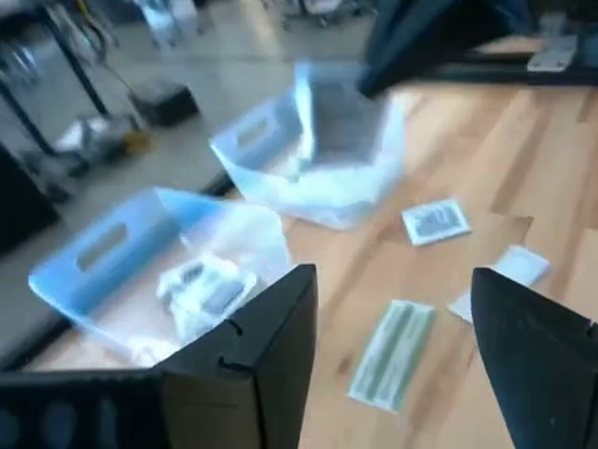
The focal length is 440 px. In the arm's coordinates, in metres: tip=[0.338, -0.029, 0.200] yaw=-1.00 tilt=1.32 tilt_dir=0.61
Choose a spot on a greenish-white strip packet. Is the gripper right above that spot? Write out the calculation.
Greenish-white strip packet: pixel (395, 349)
Going straight down, the gripper lands: below the picture
Offset right in the picture ≈ -0.011 m
Offset up in the picture ≈ 0.129 m
Picture right, in the arm's axes = (cos(yaw), sin(yaw)) = (cos(-1.00), sin(-1.00)) = (0.540, -0.841)
Picture up, in the arm's axes = (-sin(yaw), cos(yaw)) = (0.841, 0.540)
Move = offset right × picture right + offset up × picture up = -0.011 × (0.540, -0.841) + 0.129 × (0.841, 0.540) = (0.103, 0.079) m
New position = tip + move = (0.338, -0.029) + (0.103, 0.079) = (0.441, 0.050) m
Distance to move = √(0.103² + 0.079²) = 0.130 m
Lined up (within 0.02 m)? 0.130 ≥ 0.02, so no
